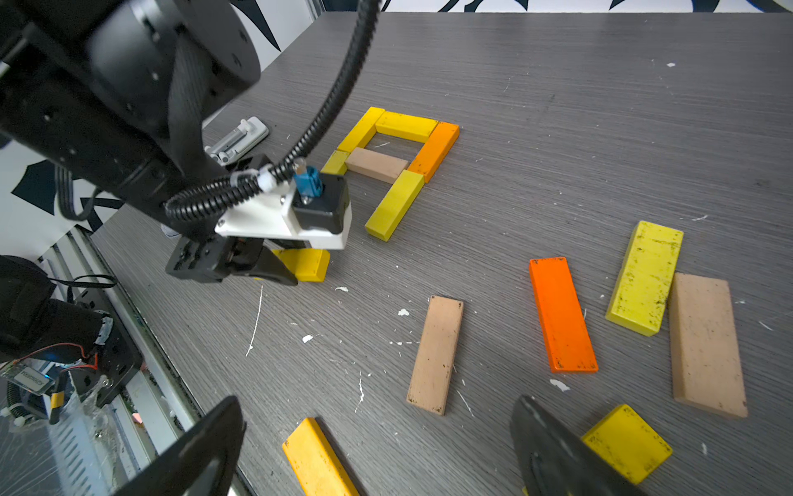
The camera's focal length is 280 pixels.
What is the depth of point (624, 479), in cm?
6.0
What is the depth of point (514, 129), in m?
0.345
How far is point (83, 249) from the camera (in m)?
0.521
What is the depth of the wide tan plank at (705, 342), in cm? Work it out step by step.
True size ≈ 8.9 cm
Opposite edges: (701, 276), (711, 410)
Size in the image = √((711 − 701)² + (410 − 276)²) = 134 px
Distance = focal length × true size ÷ size in the image = 280 × 8.9 ÷ 134 = 18.6 cm
